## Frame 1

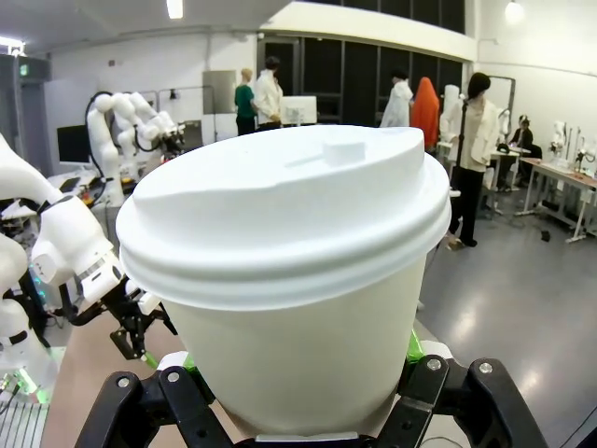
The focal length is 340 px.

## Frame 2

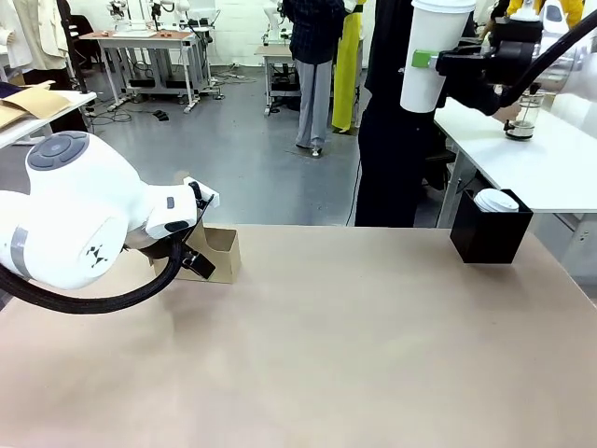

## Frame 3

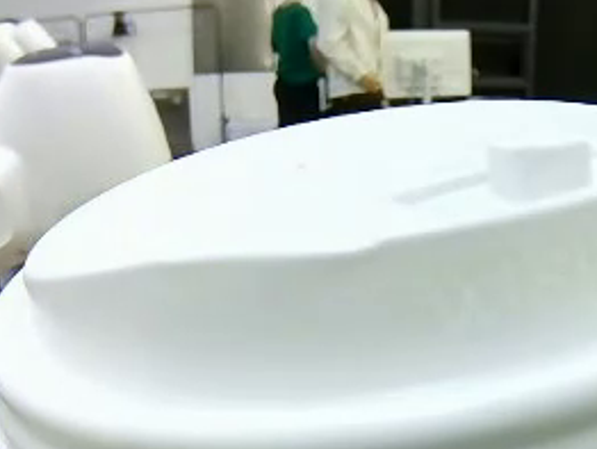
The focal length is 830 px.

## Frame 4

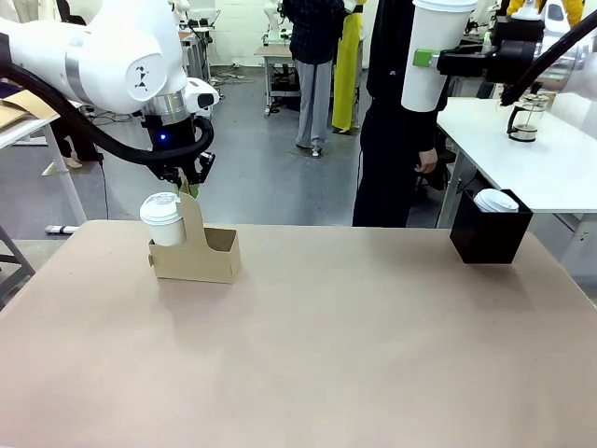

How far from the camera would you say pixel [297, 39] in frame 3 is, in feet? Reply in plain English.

15.5 feet.

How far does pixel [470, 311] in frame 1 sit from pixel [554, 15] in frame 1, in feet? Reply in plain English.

Just about 20.7 feet.

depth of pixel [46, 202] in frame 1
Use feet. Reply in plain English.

That's 1.8 feet.

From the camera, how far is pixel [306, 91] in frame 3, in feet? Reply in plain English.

Looks like 15.7 feet.

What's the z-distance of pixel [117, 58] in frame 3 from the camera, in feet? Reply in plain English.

The camera is 1.6 feet from pixel [117, 58] in frame 3.

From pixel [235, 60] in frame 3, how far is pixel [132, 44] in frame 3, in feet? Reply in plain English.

2.6 feet

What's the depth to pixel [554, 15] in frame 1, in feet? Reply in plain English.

It's 13.7 feet away.

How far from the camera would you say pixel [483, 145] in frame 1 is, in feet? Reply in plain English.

Roughly 8.9 feet from the viewpoint.

